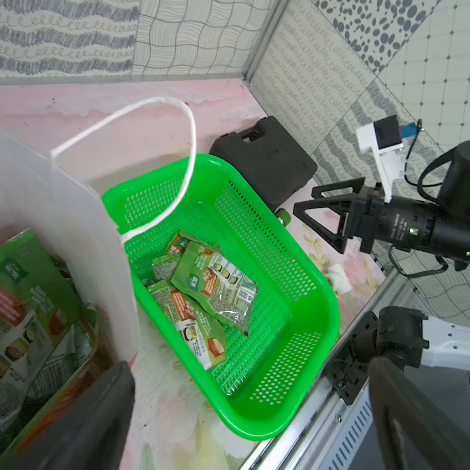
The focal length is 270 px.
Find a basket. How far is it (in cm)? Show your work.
Position in the image: (255, 388)
Endpoints: (169, 216), (307, 392)
Size in the image = √((307 − 169)² + (392 − 216)²) = 224 px
Real size ≈ 35.3 cm
Distance = focal length × real size / size in the image = 270 × 35.3 / 224 = 42.5 cm
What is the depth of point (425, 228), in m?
0.31
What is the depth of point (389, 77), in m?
0.64
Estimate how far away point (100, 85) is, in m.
0.59
